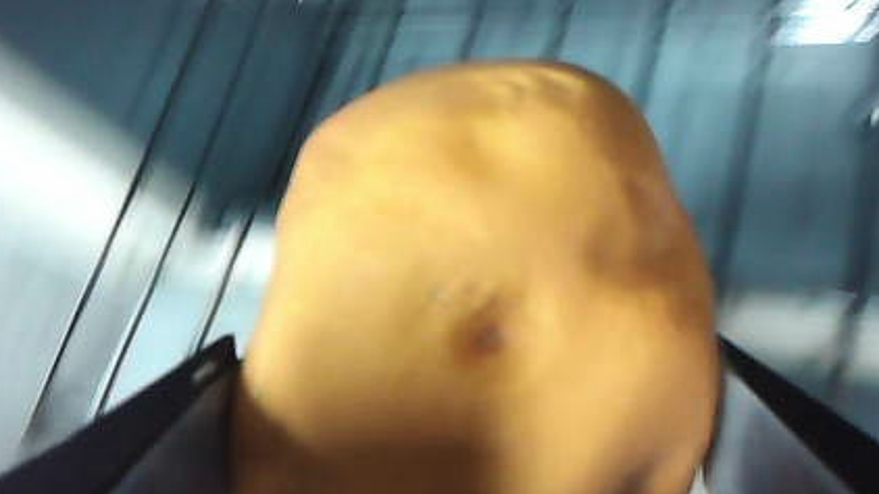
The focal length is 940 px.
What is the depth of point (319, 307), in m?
0.104
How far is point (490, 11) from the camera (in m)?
0.289
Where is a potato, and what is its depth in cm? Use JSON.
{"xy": [475, 372], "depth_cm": 9.9}
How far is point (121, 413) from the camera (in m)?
0.103
